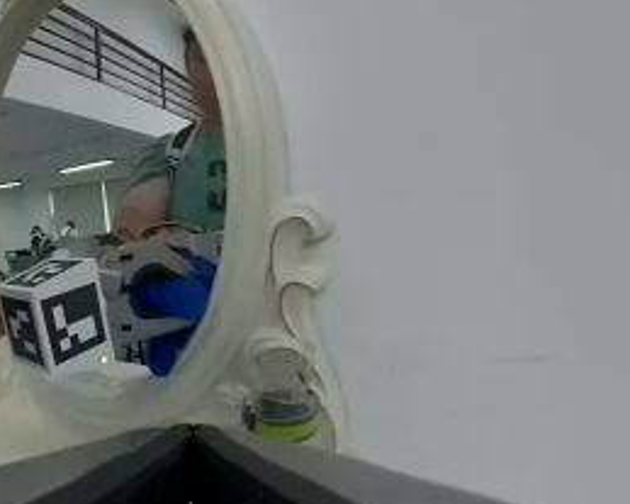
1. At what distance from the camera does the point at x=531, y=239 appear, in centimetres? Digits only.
34.0
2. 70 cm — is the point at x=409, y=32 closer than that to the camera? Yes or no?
yes
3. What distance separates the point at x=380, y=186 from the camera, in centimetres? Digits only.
34.6
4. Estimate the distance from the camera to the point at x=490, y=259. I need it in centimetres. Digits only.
34.8
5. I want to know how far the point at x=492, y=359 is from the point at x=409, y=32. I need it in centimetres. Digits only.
31.4
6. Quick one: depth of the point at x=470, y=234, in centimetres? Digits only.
34.6
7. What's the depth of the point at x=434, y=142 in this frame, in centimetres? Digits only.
33.5
